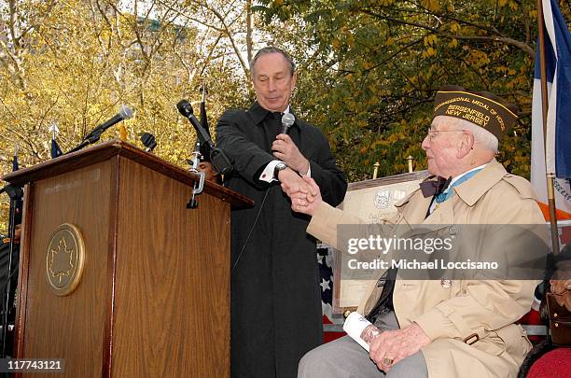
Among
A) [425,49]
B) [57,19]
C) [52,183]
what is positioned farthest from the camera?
[57,19]

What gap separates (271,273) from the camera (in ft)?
11.0

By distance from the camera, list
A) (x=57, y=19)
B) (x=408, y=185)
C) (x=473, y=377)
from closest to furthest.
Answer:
(x=473, y=377), (x=408, y=185), (x=57, y=19)

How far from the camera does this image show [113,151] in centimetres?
247

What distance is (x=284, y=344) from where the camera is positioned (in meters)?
3.26

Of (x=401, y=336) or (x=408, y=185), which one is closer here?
(x=401, y=336)

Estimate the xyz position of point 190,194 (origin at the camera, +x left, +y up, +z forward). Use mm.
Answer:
(414, -24, 2842)

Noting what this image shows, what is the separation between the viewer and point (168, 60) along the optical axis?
72.4 ft

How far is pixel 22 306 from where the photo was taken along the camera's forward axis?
9.50 feet

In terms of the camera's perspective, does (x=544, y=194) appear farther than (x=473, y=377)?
Yes

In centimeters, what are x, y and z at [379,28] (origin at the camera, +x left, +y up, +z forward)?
(-138, 236, 957)

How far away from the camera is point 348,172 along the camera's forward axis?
11.7 meters

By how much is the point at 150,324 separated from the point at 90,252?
0.37 metres

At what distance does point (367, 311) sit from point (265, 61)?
4.93 feet

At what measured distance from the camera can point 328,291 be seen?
4441 mm

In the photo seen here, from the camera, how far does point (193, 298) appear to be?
277cm

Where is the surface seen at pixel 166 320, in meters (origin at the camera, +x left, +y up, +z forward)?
(0.48, -0.53, 2.63)

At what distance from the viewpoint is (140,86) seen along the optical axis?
19.9m

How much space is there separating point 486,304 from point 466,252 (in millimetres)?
271

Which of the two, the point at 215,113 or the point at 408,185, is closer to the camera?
the point at 408,185

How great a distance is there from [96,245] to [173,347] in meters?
0.52

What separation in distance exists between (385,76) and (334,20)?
188 centimetres

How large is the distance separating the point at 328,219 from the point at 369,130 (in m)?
7.91
